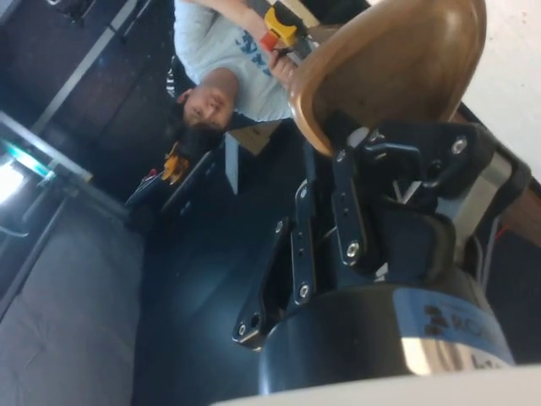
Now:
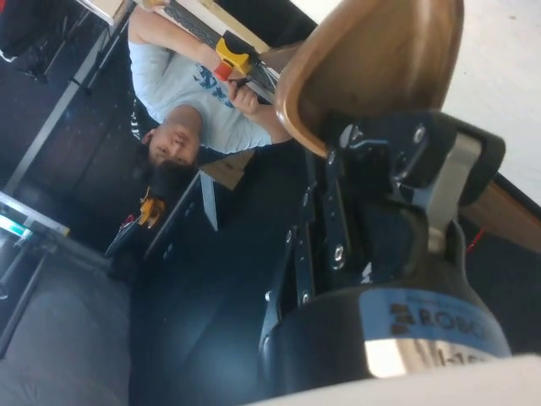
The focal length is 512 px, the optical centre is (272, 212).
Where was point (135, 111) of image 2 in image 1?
[172, 68]
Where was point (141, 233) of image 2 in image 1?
[162, 187]
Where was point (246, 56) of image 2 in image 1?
[294, 28]
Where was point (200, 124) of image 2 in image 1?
[236, 89]
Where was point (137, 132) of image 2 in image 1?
[172, 89]
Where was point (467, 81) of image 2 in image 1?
[527, 93]
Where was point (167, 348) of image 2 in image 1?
[177, 302]
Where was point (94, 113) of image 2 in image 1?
[126, 62]
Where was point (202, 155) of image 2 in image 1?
[234, 120]
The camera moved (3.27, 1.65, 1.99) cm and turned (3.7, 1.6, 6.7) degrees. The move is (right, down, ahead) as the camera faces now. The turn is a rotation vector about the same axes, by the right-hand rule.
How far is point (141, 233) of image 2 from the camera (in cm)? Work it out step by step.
In image 1: (162, 187)
Lens distortion: small
Corrected for the turn = (162, 187) rotated by (-3.7, -1.6, -6.7) degrees = (147, 234)
Disparity in x = 147 - 141 = 6 px, too small to triangulate
Depth by eye: about 474.4 cm
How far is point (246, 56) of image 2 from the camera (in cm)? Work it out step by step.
In image 1: (294, 28)
Lens distortion: small
Corrected for the turn = (294, 28) rotated by (-3.7, -1.6, -6.7) degrees = (260, 64)
Disparity in x = 260 - 246 = 14 px
Pixels from centre = 260 - 272 = -12 px
Depth = (focal length * move right - pixels from centre * move ahead) / disparity = (512 * 3.27 - (-12) * 1.99) / 14 = (1674.24 - (-23.88)) / 14 = 1698.12 / 14 = 121.3 cm
